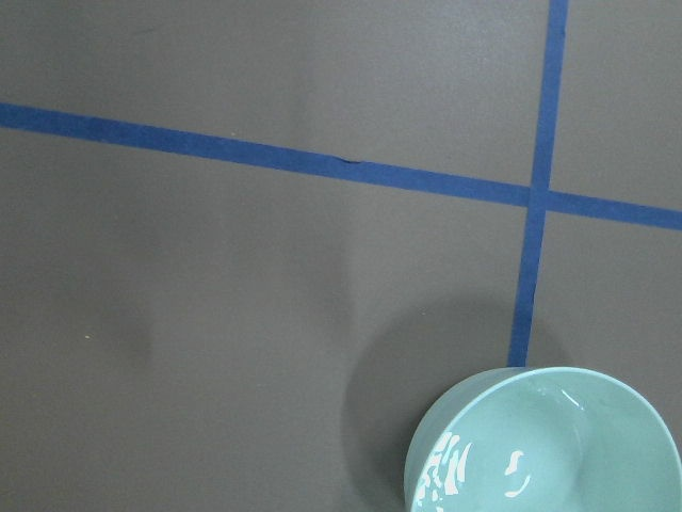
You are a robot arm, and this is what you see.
Tell me if pixel 165,207 is nearer to the camera than 0.31 metres.
Options: Yes | No
Answer:
Yes
What is the depth value of pixel 23,97?
Options: 0.402 metres | 0.205 metres
Answer:
0.205 metres
Compared with pixel 654,238, is pixel 145,211 farther from the camera?
Options: No | Yes
Answer:
No
What depth does the camera see pixel 652,144 at?
Options: 0.489 metres | 0.249 metres | 0.960 metres | 0.127 metres
Answer:
0.249 metres
How far away from the viewer does pixel 557,497 sit?
Options: 0.240 metres | 0.483 metres
Answer:
0.240 metres
